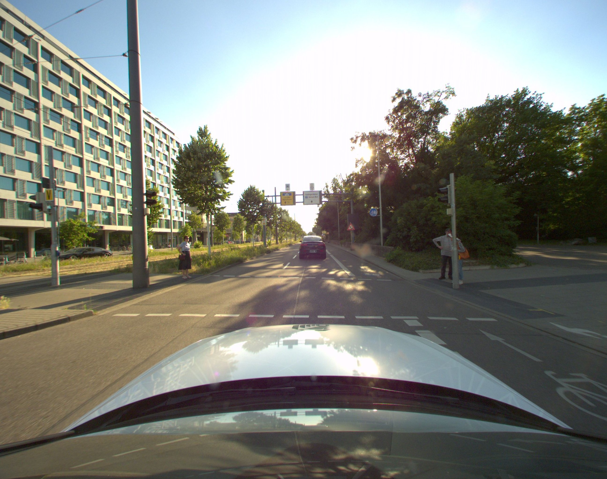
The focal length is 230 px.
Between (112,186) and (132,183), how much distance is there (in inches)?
1926

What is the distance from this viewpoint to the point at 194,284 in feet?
26.1

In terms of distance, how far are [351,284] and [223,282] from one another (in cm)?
456

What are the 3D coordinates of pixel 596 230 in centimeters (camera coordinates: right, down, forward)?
(3321, -84, 2611)

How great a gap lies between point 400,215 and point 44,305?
1450cm

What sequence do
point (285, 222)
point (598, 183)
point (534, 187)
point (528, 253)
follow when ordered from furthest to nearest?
point (285, 222) > point (534, 187) > point (598, 183) > point (528, 253)

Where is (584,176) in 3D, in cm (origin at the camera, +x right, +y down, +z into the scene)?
(2256, -499, 1852)

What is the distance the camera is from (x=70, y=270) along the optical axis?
1296cm

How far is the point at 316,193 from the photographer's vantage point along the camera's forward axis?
27.8 m

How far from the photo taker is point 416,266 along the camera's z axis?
9.96 metres

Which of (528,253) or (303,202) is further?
(303,202)

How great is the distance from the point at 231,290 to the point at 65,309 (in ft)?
11.5

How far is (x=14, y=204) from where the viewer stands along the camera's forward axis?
28975 mm

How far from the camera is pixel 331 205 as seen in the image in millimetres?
44885

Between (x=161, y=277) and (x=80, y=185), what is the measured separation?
4381cm

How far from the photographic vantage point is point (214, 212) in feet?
45.6

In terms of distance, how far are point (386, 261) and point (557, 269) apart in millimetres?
6785

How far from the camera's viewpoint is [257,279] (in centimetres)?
872

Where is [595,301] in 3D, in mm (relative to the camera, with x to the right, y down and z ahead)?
(6260, 1361, 4943)

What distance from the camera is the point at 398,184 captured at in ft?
57.8

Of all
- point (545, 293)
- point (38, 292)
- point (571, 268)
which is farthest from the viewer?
point (571, 268)

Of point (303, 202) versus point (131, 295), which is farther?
point (303, 202)

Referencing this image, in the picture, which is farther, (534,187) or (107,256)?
(534,187)
